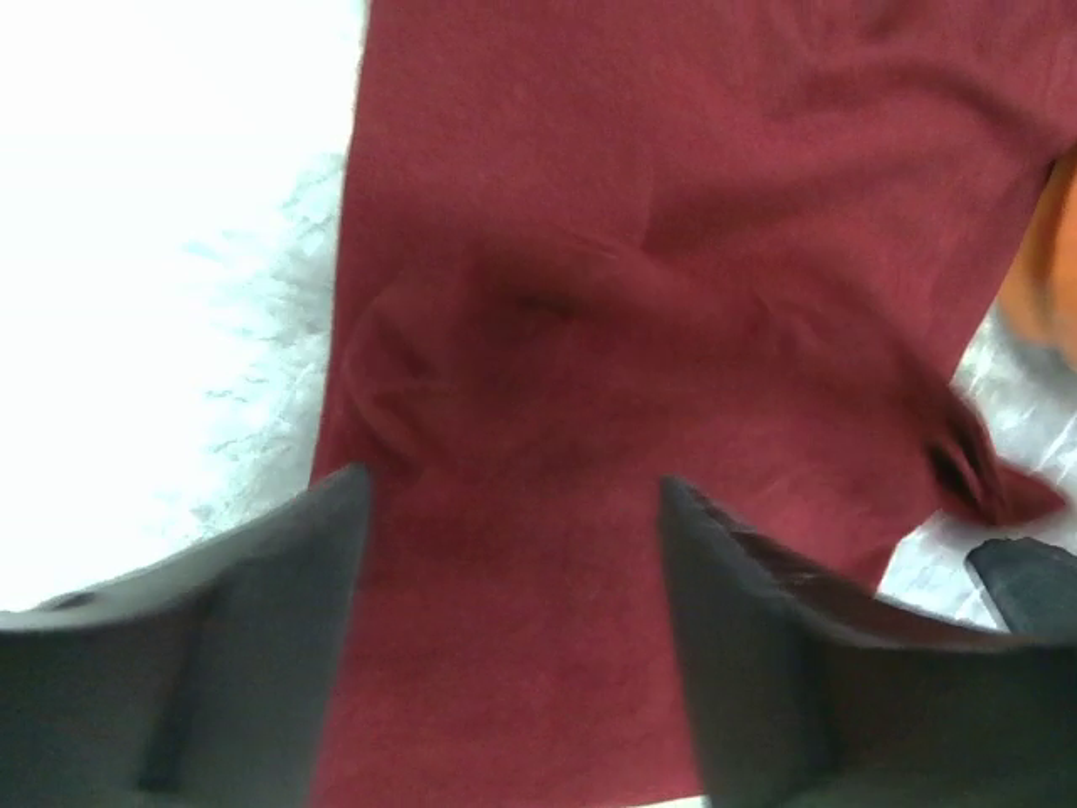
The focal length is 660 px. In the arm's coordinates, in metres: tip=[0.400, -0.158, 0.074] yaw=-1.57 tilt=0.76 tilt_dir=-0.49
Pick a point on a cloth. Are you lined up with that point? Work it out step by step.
Cloth: at (697, 239)
Going straight down, the gripper lands at: (449, 433)
Gap right in the image ≈ 0.080 m
Gap up in the image ≈ 0.056 m
Image right, in the arm's axes = (cos(yaw), sin(yaw)) = (cos(-1.57), sin(-1.57)) = (0.001, -1.000)
Image up, in the arm's axes = (-sin(yaw), cos(yaw)) = (1.000, 0.001)
Move = gap right × image right + gap up × image up = 0.080 × (0.001, -1.000) + 0.056 × (1.000, 0.001) = (0.056, -0.080) m
Goal = tip + move = (0.400, -0.158) + (0.056, -0.080) = (0.456, -0.238) m
Distance to move = √(0.056² + (-0.080)²) = 0.098 m
Lined up (within 0.02 m)? 0.098 ≥ 0.02, so no
